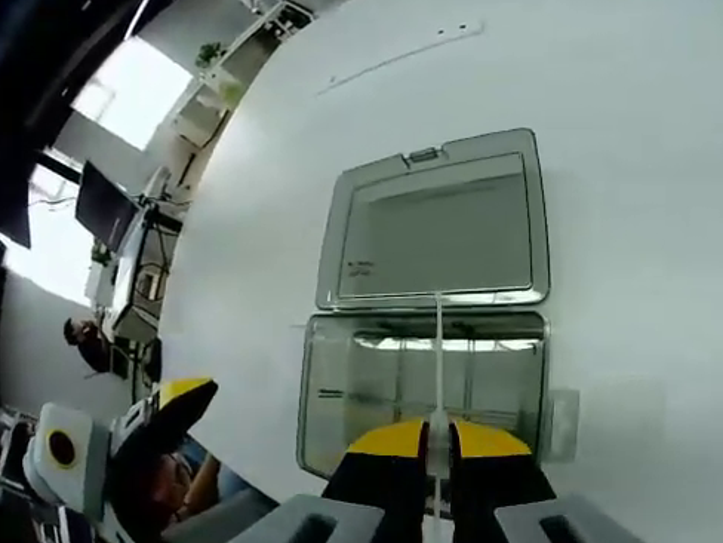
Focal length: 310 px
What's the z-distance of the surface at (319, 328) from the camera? 22.8 cm.
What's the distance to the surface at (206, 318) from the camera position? 45.2 cm.
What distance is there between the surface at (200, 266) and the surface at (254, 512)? 42.0 cm.
